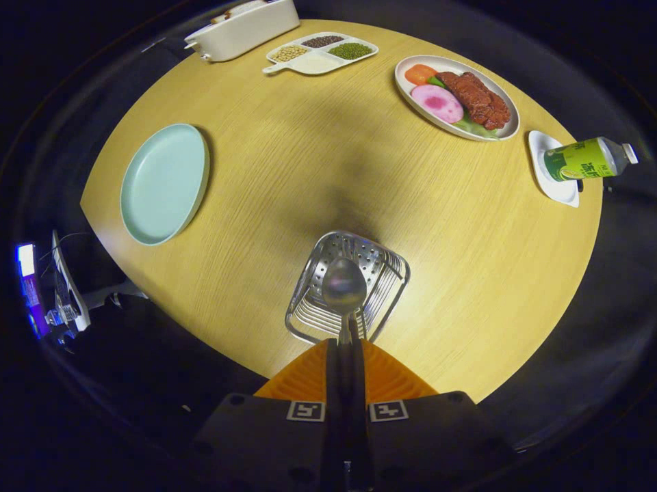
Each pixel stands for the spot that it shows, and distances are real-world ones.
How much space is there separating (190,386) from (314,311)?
0.308m

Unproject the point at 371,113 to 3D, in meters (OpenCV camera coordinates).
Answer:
(0.052, -0.202, 0.242)

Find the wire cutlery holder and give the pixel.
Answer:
(315, 316)

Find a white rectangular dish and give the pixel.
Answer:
(242, 29)

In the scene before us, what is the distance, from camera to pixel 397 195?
246mm

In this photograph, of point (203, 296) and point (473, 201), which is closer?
point (473, 201)

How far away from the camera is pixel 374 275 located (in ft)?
0.819

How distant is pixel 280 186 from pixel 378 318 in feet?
0.723

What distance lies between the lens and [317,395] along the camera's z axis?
7.4 centimetres

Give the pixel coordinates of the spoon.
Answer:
(345,285)

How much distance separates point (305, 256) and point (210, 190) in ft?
0.554

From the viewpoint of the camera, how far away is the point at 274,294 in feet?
0.883

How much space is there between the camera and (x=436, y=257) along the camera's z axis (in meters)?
0.245

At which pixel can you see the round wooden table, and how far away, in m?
(287,177), 0.258 m

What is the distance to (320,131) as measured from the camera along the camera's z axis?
0.250 metres

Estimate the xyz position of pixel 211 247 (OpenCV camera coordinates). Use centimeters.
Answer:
(-15.9, 0.1, 27.4)

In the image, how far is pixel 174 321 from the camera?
0.295 m

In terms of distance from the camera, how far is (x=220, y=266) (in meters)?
0.275

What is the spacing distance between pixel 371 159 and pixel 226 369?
418 millimetres

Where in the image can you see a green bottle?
(585, 159)

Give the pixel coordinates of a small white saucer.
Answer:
(553, 184)

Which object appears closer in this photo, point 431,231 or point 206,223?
point 431,231
